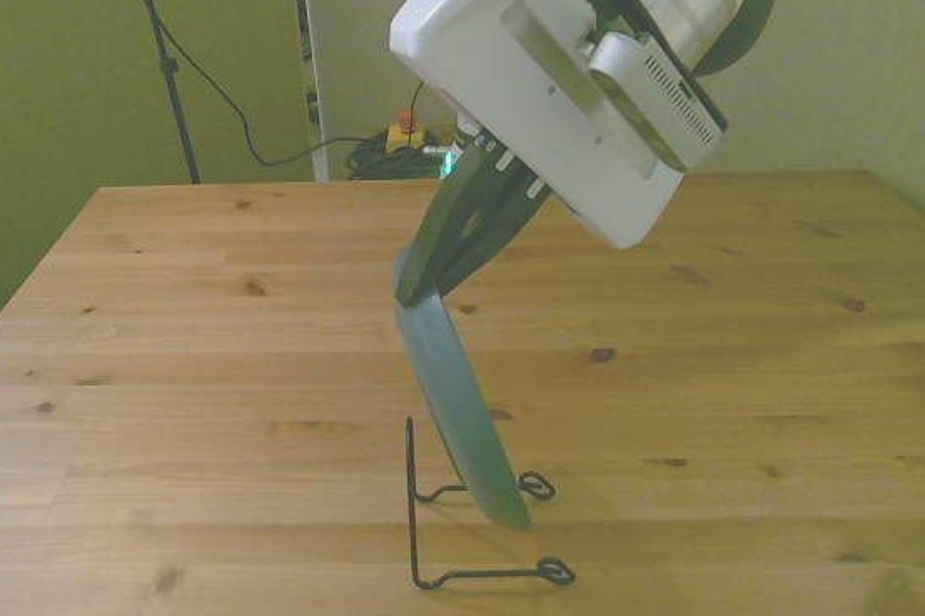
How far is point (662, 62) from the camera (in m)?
0.32
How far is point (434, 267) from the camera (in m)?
0.35
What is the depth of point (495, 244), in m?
0.36
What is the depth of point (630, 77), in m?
0.33
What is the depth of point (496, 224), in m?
0.35
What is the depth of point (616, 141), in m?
0.36
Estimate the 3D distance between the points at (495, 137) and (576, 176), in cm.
5.5
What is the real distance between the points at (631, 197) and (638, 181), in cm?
1.0
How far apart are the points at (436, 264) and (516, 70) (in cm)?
10.8
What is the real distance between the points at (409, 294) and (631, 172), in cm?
14.5
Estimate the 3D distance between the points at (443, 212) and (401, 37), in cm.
9.6
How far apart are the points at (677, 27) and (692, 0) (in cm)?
1.4
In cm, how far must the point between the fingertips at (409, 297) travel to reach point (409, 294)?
1.5
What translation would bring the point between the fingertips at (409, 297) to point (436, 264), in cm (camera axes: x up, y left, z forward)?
2.0, -1.4, -1.5
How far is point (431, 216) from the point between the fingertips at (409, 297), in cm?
4.8
